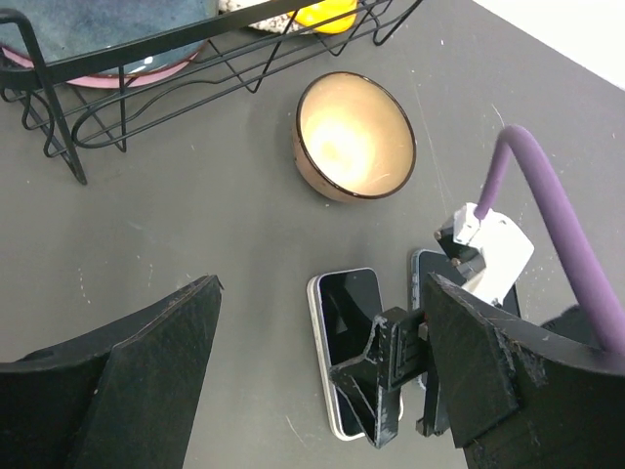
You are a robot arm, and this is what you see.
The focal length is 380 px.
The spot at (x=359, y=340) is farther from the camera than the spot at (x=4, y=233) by 3.1 inches.
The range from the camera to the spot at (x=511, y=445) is 3.1 inches.
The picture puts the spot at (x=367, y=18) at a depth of 19.5 inches.
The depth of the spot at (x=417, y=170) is 18.4 inches.
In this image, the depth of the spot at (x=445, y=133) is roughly 19.8 inches.
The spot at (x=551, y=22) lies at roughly 25.6 inches from the camera.
